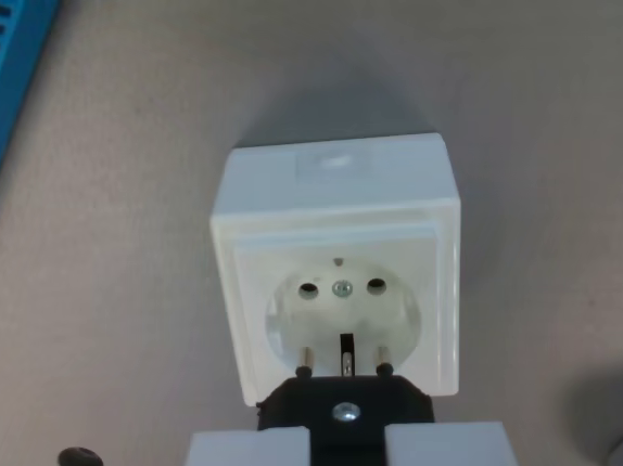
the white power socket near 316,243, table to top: 5.0 cm
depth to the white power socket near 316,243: 15.8 cm
